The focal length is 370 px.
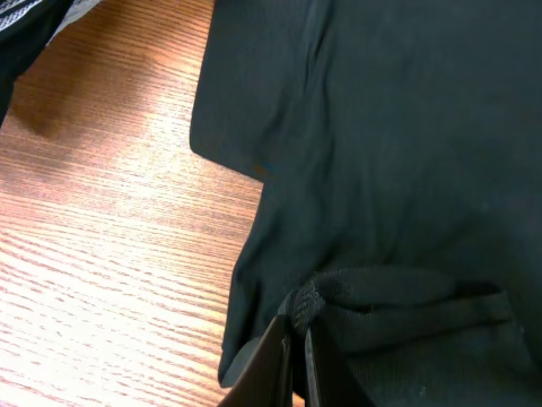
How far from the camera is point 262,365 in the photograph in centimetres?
6.7

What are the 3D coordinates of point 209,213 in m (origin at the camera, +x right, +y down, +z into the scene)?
(-0.038, 0.006, 0.233)

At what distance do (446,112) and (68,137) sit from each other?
235mm

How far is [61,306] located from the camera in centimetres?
24.2

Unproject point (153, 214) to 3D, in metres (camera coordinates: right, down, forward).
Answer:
(-0.073, 0.007, 0.235)

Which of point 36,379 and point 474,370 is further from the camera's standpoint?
point 36,379

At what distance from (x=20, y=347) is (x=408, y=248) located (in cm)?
25.4

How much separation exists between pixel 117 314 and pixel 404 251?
187 mm

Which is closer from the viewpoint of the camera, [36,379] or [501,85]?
[501,85]

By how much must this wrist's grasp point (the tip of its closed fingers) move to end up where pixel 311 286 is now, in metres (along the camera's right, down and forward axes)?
(0.018, 0.018, 0.134)

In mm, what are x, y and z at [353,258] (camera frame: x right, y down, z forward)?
(53, 35, 229)

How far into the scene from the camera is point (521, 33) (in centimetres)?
21.5

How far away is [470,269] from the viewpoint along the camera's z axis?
8.90 inches

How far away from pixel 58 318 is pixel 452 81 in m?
0.289

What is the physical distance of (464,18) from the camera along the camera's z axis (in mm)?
217

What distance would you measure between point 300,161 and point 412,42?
0.101 meters

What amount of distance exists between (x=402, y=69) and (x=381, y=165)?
61 mm

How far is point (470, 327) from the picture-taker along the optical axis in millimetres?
224

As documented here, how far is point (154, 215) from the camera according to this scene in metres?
0.235

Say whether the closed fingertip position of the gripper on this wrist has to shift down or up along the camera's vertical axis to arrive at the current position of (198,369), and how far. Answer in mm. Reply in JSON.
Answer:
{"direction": "down", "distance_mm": 73}

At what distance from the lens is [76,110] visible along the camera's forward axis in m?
0.234

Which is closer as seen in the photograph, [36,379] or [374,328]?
[374,328]

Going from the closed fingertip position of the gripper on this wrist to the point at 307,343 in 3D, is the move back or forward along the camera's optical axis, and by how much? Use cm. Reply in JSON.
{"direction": "back", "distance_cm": 1.8}

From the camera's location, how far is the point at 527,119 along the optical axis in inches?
8.58

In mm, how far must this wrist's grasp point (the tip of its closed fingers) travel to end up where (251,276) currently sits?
139
